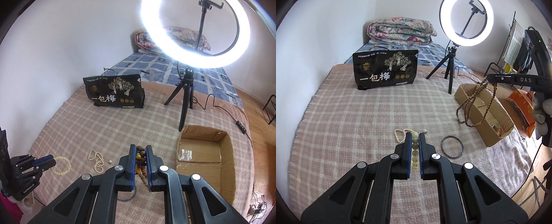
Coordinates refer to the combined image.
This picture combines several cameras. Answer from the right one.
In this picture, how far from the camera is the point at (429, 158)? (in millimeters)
75 millimeters
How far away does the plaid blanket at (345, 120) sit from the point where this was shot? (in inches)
10.1 inches
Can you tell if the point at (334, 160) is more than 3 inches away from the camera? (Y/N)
Y
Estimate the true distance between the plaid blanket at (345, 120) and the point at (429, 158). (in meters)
0.277 meters
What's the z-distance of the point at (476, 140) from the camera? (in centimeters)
28.8 centimeters
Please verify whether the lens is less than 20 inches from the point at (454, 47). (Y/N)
Y
